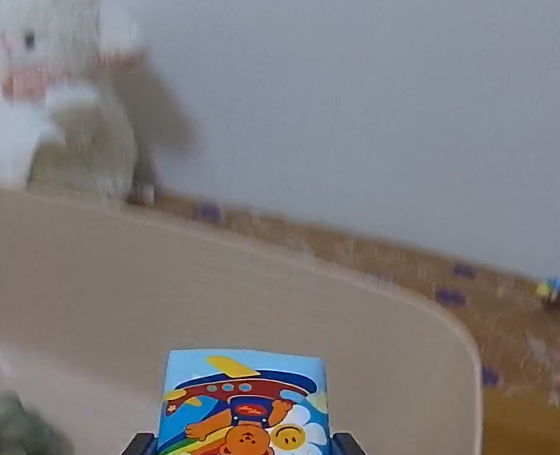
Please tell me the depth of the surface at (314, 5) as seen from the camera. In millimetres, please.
I'd estimate 515 millimetres.

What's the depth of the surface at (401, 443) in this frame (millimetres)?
Approximately 261 millimetres.

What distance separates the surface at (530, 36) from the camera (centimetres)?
The depth is 47.8 centimetres.

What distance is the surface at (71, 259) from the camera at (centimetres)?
The surface at (71, 259) sits about 30.8 centimetres away.

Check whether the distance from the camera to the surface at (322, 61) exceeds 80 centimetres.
No

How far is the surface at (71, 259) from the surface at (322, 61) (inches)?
My estimate is 12.6 inches.

